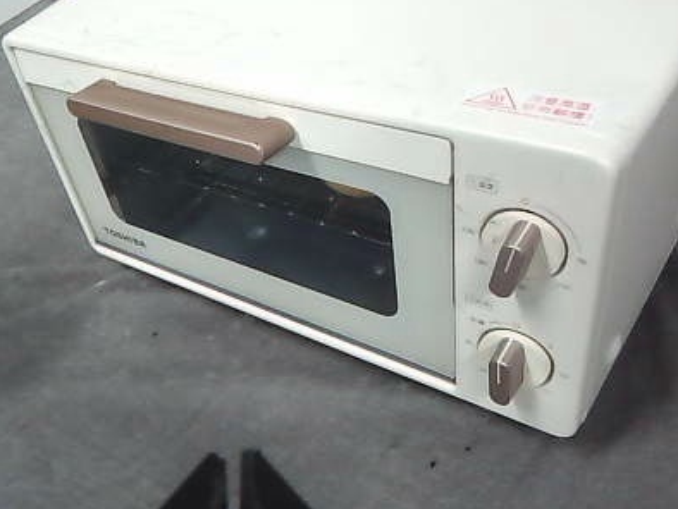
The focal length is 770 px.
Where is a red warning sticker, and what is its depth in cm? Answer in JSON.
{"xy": [546, 105], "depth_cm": 31.7}
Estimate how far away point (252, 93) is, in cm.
37.7
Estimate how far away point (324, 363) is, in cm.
50.6
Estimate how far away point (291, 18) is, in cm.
41.7
